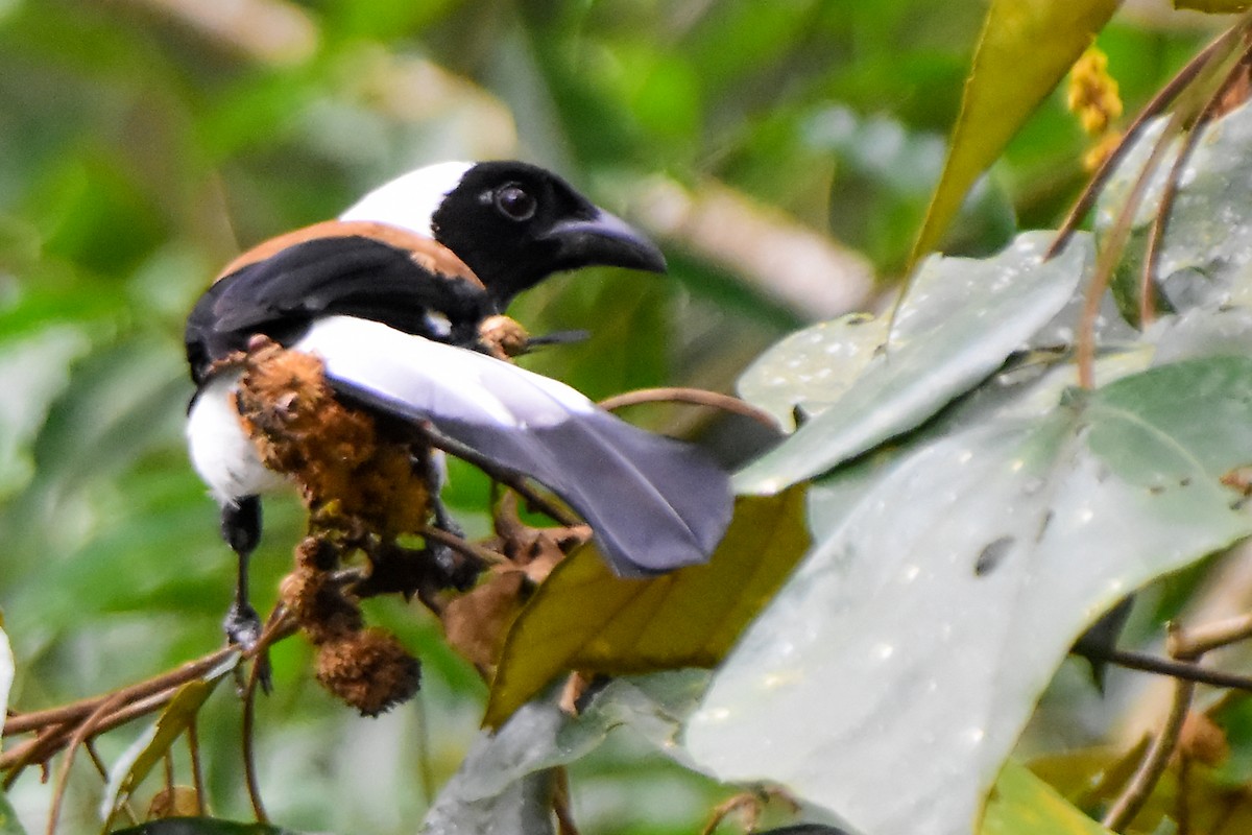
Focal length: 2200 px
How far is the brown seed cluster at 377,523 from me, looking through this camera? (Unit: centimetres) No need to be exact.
59 cm
